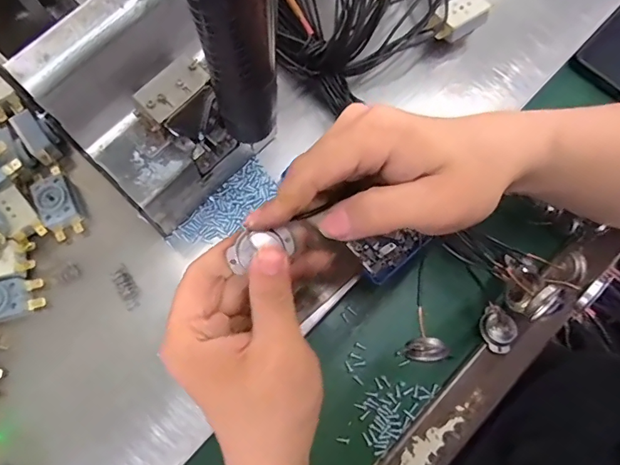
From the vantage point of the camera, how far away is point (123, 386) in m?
0.32

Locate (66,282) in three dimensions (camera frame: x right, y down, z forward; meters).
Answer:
(-0.190, 0.039, 0.337)

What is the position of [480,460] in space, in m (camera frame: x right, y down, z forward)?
(0.126, 0.171, 0.350)

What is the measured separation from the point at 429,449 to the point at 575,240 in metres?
0.20

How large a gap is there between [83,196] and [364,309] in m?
0.25

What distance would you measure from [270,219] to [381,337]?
183 mm

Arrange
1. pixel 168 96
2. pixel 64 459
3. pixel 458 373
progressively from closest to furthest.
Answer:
pixel 168 96 < pixel 64 459 < pixel 458 373

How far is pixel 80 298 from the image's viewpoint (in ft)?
1.09

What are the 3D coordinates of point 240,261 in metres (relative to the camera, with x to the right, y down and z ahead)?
(-0.038, 0.016, 0.239)

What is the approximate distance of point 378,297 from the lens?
368mm

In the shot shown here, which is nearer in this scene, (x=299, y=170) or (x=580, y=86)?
(x=299, y=170)

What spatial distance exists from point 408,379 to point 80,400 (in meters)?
0.25

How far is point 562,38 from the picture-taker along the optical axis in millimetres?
422

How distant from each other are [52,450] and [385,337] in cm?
25.9

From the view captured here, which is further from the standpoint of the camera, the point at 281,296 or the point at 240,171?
the point at 240,171

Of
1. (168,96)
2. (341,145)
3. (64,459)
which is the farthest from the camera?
(64,459)

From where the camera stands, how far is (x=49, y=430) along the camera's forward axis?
31.0 cm

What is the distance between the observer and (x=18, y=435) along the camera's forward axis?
31.1cm

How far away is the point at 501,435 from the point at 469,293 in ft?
0.36

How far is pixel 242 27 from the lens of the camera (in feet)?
0.60

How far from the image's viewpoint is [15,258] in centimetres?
31.6

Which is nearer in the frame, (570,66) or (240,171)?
(240,171)

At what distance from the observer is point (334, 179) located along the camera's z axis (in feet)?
0.71
